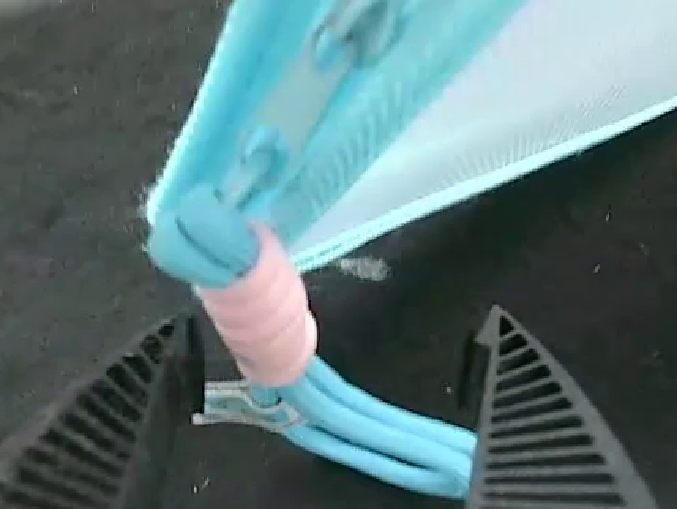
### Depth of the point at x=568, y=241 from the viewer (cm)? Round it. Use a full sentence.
The distance between the lens and the point at x=568, y=241 is 23 centimeters.

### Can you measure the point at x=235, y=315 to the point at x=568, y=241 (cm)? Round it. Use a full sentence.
Measured point to point, the point at x=235, y=315 and the point at x=568, y=241 are 14 centimeters apart.

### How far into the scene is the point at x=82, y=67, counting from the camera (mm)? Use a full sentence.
From the viewpoint of this photo, the point at x=82, y=67 is 246 millimeters away.

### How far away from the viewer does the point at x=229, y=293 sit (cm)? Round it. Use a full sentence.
The point at x=229, y=293 is at a depth of 11 centimeters.

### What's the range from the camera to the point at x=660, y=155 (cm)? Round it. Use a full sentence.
Relative to the camera, the point at x=660, y=155 sits at a depth of 24 centimeters.

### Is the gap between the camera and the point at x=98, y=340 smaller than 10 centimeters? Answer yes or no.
no

